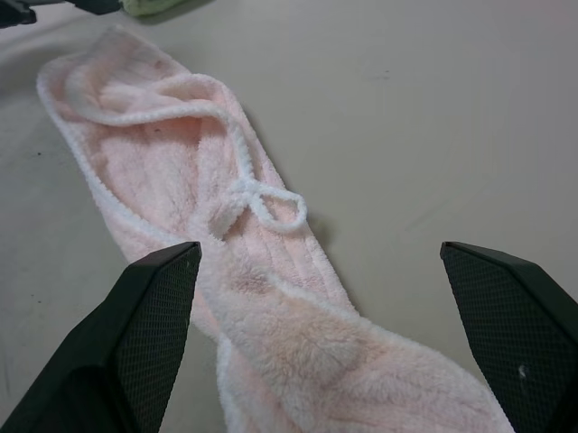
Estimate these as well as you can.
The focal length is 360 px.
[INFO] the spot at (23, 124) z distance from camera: 28.5 centimetres
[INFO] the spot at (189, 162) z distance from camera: 24.8 centimetres
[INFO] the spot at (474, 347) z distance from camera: 8.6 centimetres
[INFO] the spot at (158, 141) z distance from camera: 26.2 centimetres
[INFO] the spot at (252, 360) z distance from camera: 16.6 centimetres
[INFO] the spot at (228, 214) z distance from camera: 21.9 centimetres
